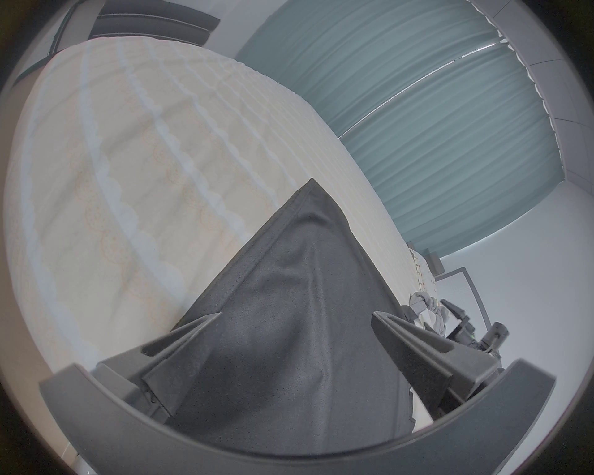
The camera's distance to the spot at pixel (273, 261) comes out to 162 mm.
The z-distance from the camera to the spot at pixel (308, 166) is 349 mm.
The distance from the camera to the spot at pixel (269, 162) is 240 mm.
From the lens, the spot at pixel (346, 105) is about 1153 mm away.
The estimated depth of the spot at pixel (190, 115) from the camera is 155 mm.
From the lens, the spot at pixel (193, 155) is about 143 mm away.
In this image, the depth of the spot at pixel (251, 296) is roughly 129 mm.
